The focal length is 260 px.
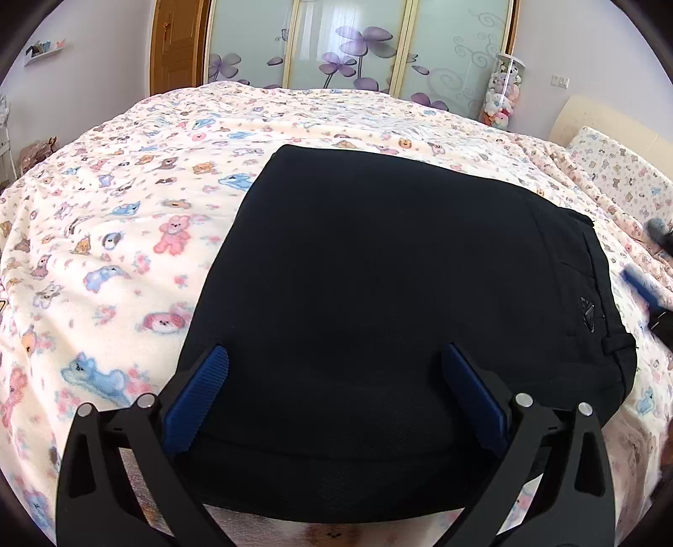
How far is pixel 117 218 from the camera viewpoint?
180 millimetres

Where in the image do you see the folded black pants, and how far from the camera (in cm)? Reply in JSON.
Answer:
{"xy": [400, 303], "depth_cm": 12.0}

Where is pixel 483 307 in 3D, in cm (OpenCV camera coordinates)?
(8.0, 1.8, 12.4)

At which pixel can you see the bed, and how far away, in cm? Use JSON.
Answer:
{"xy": [125, 189], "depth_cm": 23.3}

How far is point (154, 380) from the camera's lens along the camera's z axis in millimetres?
95

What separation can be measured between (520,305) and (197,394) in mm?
171

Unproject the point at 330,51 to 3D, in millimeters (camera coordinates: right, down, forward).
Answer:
(-46, -1737, 1461)

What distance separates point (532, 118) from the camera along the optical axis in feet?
3.938

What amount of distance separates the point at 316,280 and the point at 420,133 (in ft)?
2.100

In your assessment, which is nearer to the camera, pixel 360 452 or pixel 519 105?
pixel 360 452

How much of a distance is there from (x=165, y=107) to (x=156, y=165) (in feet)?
1.540

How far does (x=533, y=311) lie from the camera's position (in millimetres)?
126

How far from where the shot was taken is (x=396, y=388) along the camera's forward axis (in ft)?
0.316

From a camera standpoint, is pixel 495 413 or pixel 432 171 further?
pixel 432 171

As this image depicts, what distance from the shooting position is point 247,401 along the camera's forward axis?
0.087m

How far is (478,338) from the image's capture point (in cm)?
11.3

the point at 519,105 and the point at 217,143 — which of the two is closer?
the point at 217,143

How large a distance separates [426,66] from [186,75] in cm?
212.0

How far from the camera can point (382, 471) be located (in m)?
0.073
